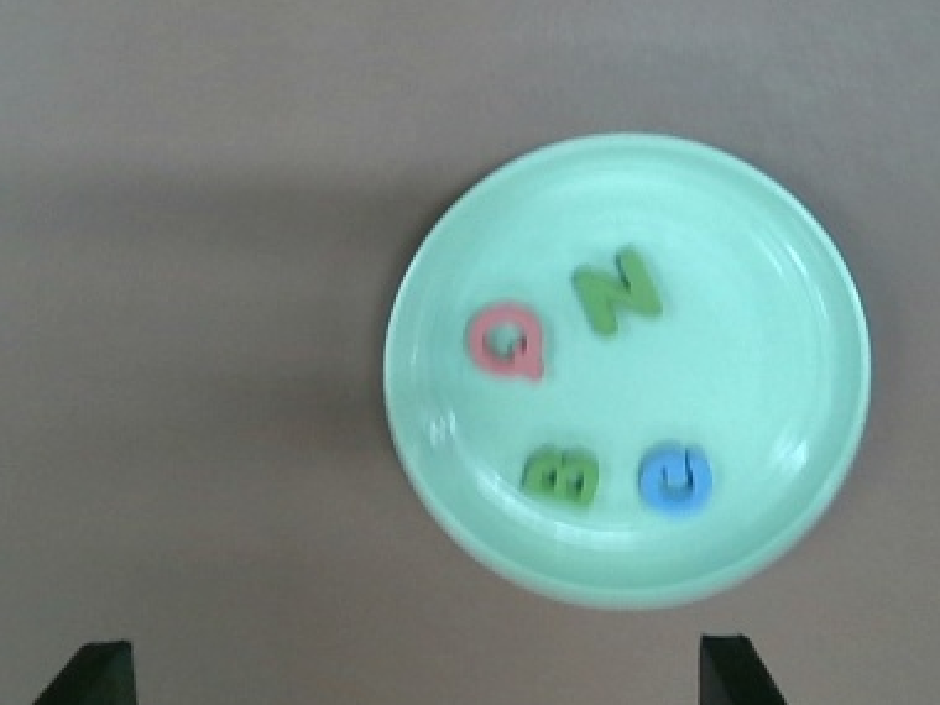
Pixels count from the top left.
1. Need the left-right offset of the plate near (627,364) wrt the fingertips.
Right 8cm.
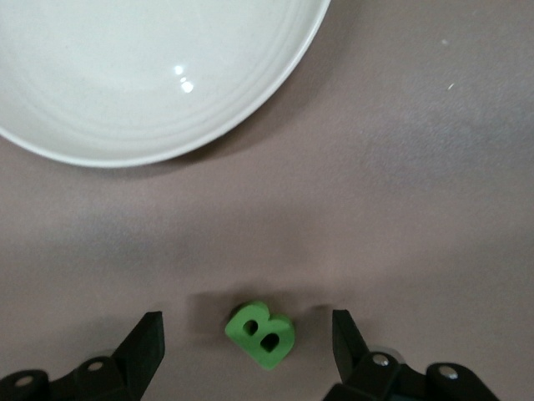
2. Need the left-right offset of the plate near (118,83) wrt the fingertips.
Left 7cm.
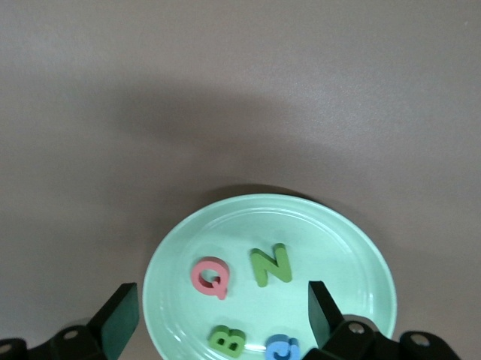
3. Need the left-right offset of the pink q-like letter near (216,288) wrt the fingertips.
Left 1cm.
